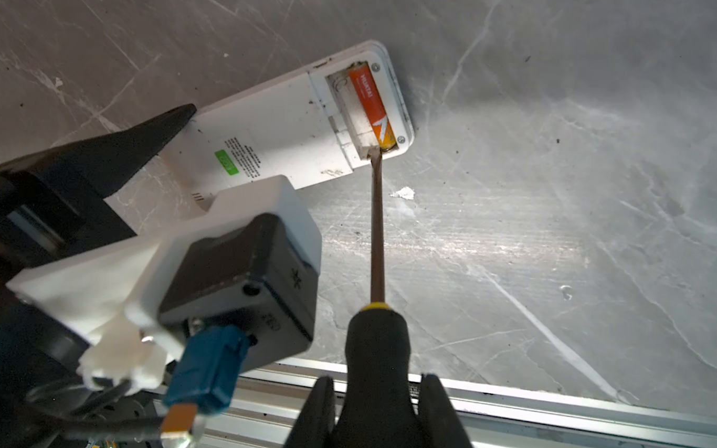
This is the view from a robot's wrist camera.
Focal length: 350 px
true distance the point at <497, 120> to the point at <714, 205>: 10.6 centimetres
the point at <497, 120> z-depth: 17.2 centimetres
the point at <51, 196> range from camera: 12.3 centimetres
distance from camera to the point at <280, 318>: 9.4 centimetres
the point at <317, 20> camera distance: 18.0 centimetres
